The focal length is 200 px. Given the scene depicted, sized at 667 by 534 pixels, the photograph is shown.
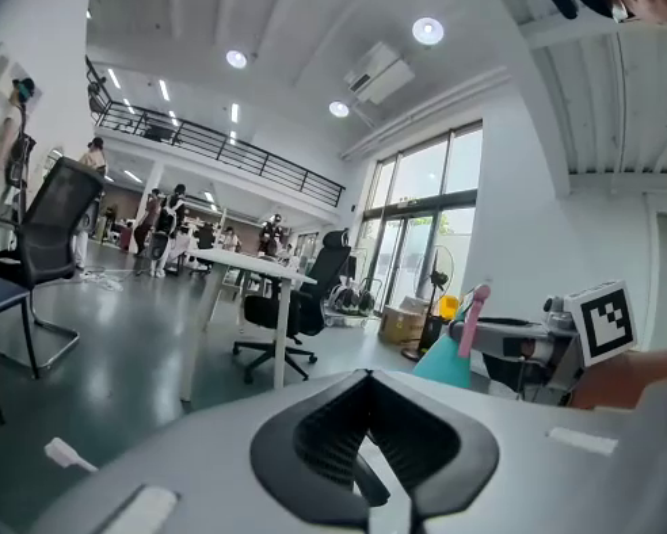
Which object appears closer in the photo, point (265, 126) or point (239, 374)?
point (239, 374)

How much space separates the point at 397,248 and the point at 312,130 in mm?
4582

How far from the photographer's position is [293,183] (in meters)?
5.73

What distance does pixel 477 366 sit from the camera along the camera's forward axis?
1.92 meters

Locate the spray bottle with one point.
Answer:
(453, 355)

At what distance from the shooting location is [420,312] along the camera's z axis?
9.694 feet

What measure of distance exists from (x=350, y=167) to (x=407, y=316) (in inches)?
217.59

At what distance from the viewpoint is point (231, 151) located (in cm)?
480.4

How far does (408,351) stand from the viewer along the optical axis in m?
2.35

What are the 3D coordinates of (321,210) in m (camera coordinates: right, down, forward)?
(-0.361, -1.678, 6.048)

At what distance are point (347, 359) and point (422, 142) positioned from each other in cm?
496.8

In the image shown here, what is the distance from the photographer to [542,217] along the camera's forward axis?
1689 mm

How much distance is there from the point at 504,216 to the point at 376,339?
2503 millimetres

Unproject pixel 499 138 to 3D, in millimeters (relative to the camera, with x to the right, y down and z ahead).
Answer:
(2535, -2104, 2311)

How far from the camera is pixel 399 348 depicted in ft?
8.25

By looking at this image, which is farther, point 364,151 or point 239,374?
point 364,151

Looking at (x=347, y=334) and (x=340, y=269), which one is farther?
(x=347, y=334)

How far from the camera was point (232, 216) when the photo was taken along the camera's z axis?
7.70m
